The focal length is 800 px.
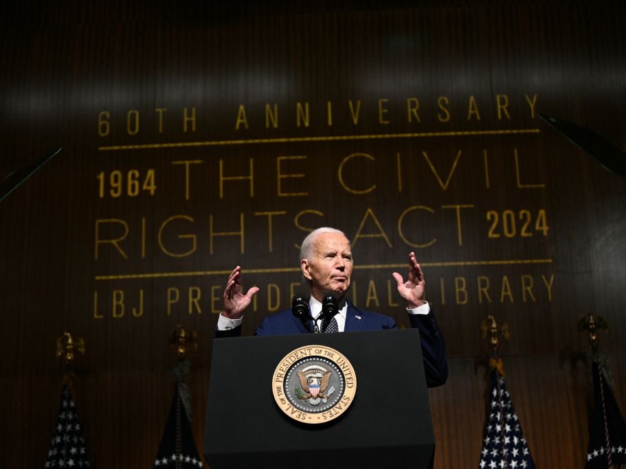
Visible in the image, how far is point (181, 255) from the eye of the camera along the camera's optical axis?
6.37m

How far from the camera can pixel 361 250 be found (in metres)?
6.32

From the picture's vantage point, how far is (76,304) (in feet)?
20.6

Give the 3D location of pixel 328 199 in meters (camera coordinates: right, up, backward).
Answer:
(0.13, 0.28, -6.45)

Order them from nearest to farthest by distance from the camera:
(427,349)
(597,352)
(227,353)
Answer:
1. (227,353)
2. (427,349)
3. (597,352)

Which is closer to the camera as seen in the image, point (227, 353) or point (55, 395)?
point (227, 353)

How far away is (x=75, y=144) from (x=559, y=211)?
13.1ft

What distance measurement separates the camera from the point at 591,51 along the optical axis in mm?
6738

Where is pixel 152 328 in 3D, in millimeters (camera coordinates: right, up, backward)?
(-1255, -735, -6222)

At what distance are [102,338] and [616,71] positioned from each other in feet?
15.5

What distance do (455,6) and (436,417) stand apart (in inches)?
136

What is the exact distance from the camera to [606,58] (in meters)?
6.71

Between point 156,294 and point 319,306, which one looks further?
point 156,294

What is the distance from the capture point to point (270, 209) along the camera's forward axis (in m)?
6.44

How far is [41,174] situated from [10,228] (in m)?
0.51

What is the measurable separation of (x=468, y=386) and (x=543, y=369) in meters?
0.58

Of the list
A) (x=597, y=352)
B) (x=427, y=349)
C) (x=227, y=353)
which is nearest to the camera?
(x=227, y=353)

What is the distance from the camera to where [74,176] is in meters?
6.59

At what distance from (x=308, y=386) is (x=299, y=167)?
433cm

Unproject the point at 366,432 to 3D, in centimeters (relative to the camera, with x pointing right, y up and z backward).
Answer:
(15, -56, -225)

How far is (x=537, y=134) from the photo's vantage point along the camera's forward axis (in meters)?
6.54

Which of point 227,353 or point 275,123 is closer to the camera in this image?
point 227,353

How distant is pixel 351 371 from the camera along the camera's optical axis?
7.67 feet
